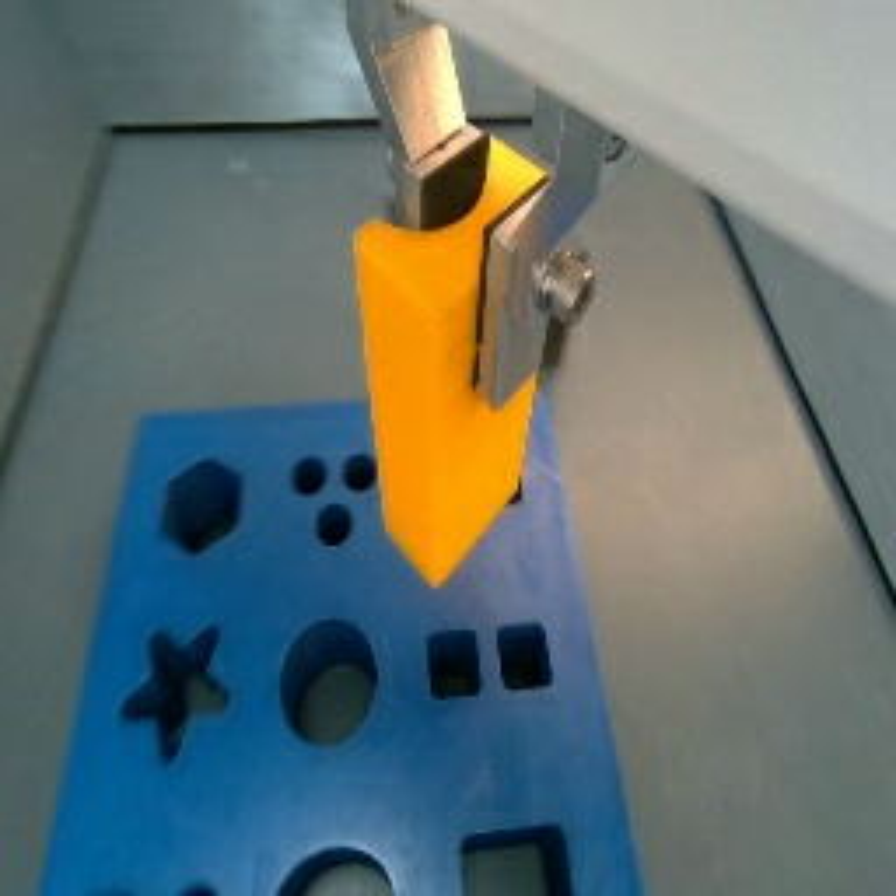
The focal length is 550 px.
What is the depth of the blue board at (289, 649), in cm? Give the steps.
Physical span ≈ 22.7 cm
Edge pixels: (92, 649), (593, 649)
Apparent span = 593 - 92 = 501 px
Depth = focal length * physical span / apparent span = 550 * 22.7 / 501 = 24.9 cm
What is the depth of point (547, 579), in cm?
26.9
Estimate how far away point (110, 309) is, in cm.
40.1
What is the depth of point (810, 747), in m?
0.286
